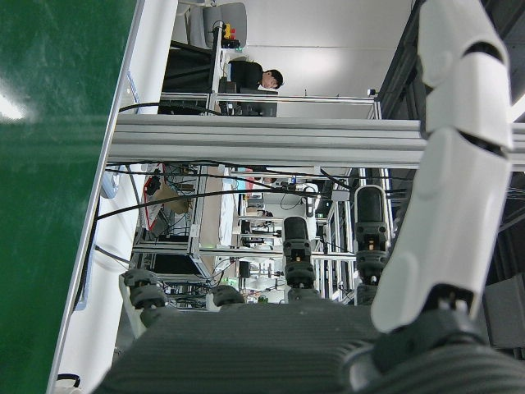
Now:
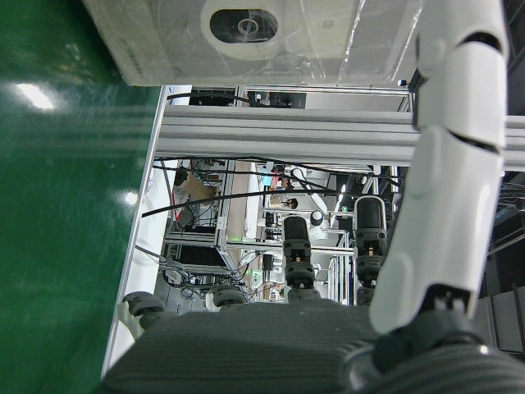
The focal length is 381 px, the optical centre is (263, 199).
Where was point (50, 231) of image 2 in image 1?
[9, 220]
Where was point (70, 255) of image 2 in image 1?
[28, 242]
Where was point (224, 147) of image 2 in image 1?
[180, 154]
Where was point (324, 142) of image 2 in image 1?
[271, 148]
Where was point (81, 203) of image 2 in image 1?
[37, 199]
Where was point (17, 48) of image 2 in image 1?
out of view
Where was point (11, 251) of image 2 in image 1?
out of view
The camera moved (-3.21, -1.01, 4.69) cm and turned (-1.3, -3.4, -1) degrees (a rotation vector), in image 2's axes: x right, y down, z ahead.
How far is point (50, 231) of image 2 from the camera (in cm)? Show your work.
Match in image 1: (9, 220)
Lens distortion: small
Corrected for the turn = (9, 220) rotated by (1.3, 3.4, 1) degrees = (40, 207)
Disparity in y = 207 − 231 = -24 px
Pixels from centre = 207 − 199 = 8 px
Depth = (focal length × move down − pixels from centre × move ahead) / disparity = (381 × (-1.01) − 8 × 4.69) / (-24) = (-384.81 − 37.52) / (-24) = -422.33 / (-24) = 17.6 cm
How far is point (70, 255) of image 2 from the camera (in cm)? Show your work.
Match in image 1: (28, 242)
Lens distortion: small
Corrected for the turn = (28, 242) rotated by (1.3, 3.4, 1) degrees = (58, 228)
Disparity in y = 228 − 255 = -27 px
Pixels from centre = 228 − 199 = 29 px
Depth = (focal length × move down − pixels from centre × move ahead) / disparity = (381 × (-1.01) − 29 × 4.69) / (-27) = (-384.81 − 136.01) / (-27) = -520.82 / (-27) = 19.3 cm
